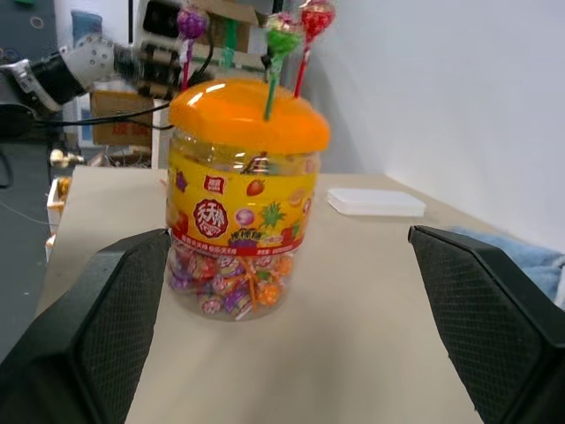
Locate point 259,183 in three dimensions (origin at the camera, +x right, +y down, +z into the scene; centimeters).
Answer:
(-1.3, -2.1, 26.2)

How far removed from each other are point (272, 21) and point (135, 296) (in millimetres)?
234

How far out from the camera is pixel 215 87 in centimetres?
26.4

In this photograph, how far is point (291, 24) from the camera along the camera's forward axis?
25.1 centimetres

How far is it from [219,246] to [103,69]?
11.55 inches

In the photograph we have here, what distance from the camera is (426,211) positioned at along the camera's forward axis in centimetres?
76.8

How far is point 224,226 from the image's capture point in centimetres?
27.1

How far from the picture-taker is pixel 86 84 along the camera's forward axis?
1.371 feet

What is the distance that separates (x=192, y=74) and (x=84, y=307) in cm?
35.5

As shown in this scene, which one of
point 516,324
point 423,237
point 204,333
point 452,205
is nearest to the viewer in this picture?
point 516,324

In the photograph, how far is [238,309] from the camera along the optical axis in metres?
0.311

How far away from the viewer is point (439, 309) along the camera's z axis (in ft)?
0.286

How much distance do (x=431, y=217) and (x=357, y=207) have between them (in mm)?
179

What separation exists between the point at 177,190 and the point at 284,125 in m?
0.100

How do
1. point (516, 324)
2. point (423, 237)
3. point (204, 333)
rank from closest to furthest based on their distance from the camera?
point (516, 324) < point (423, 237) < point (204, 333)

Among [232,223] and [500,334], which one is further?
[232,223]

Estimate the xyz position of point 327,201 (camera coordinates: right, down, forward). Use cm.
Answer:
(10.5, -2.1, 74.3)

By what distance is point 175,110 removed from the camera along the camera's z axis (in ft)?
0.870

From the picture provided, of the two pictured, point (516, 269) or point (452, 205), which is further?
point (452, 205)

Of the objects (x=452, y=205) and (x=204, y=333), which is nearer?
(x=204, y=333)

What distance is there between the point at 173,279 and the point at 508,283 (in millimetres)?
291

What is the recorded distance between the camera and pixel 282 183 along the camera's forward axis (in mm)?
270

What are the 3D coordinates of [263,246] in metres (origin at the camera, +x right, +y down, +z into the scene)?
(-0.012, 0.028, 0.286)
